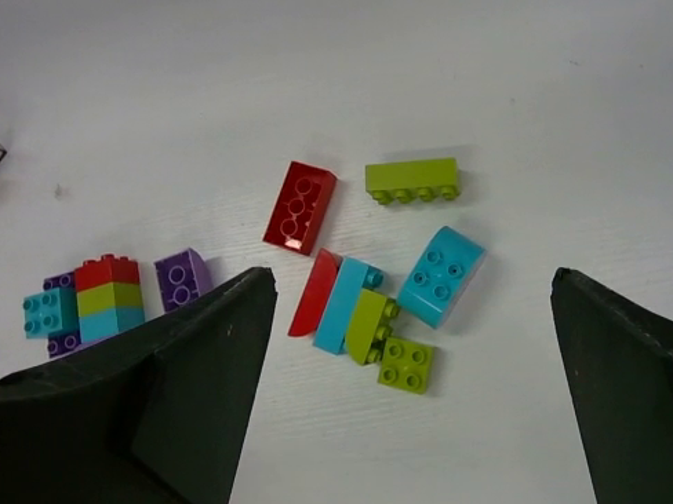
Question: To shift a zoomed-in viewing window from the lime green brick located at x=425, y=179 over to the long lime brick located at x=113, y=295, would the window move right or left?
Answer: left

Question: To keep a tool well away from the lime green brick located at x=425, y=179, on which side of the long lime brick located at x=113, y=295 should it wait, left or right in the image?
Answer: left

